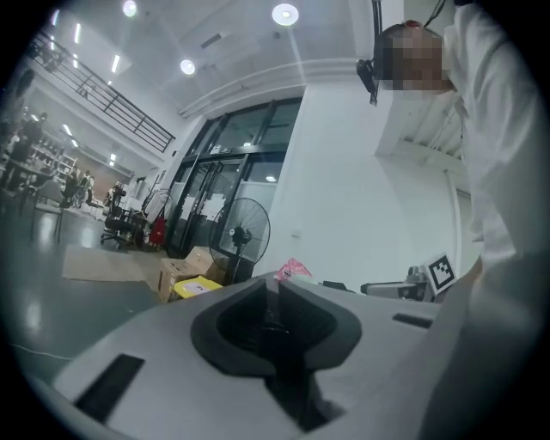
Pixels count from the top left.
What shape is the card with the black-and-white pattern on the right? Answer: Square
Is pixel (225, 121) more distant from the camera than 2 m? Answer: Yep.
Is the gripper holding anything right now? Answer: Nothing that I can see
What's the z-distance of the standing fan @ (238, 237) from the camera (m)? Answer: 1.30 m.
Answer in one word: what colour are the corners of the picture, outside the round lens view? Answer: Black
